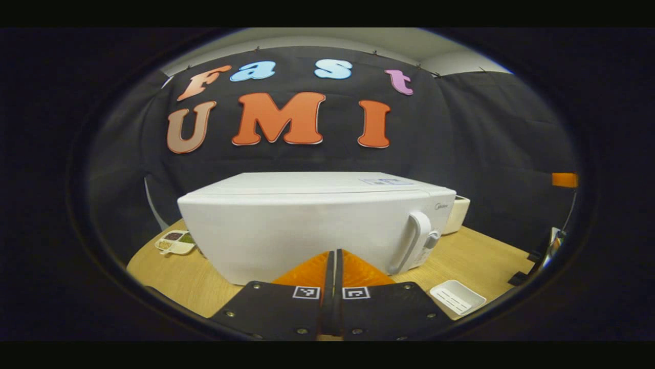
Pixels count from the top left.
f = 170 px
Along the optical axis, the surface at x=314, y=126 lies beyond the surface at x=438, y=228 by 43.0 cm.
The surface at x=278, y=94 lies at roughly 58.2 cm from the camera.
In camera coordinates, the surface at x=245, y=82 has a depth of 52.9 cm.
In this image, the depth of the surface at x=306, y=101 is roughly 61.2 cm.
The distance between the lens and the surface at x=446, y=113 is 57.8 cm.
